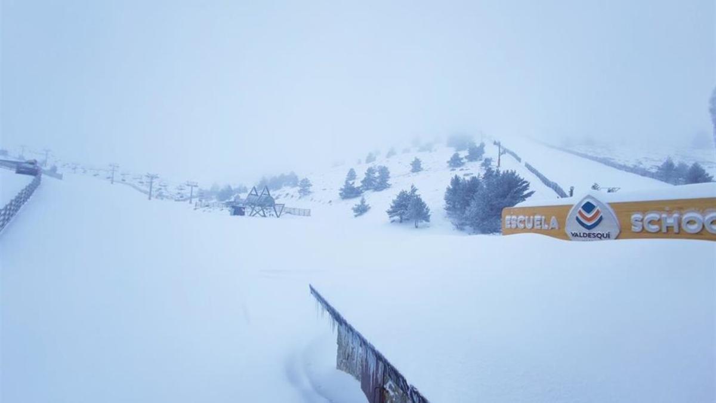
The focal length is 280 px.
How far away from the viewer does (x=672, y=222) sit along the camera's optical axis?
4.64 metres

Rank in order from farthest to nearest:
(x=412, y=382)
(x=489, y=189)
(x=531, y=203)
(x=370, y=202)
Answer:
(x=370, y=202), (x=489, y=189), (x=531, y=203), (x=412, y=382)

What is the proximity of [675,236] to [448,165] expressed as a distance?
45.9 m

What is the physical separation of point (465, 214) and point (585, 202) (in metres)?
18.3

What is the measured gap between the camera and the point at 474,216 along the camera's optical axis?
21875 mm

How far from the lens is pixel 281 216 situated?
35.8 meters

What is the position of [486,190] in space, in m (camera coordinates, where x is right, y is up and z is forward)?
(9.89, 0.83, 21.81)

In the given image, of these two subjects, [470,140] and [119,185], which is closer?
[119,185]

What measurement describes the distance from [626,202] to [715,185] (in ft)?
3.56

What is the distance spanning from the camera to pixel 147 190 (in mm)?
67750

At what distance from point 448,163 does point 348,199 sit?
18.3 meters

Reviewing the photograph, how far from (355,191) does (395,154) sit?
35.3 metres

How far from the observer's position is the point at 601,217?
5660mm

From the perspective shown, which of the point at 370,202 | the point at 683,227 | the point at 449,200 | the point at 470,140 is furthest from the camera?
the point at 470,140

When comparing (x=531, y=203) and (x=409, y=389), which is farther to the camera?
(x=531, y=203)

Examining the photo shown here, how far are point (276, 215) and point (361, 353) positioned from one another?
30.3 m

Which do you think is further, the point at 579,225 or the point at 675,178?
the point at 675,178

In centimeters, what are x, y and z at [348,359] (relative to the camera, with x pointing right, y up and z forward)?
(-21, -341, 611)

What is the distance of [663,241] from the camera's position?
3.41m

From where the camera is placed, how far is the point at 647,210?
5004 mm

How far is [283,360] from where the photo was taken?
704 cm

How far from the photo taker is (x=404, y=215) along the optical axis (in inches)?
1146

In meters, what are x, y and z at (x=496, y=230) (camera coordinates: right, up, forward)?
(10.23, -2.11, 20.92)
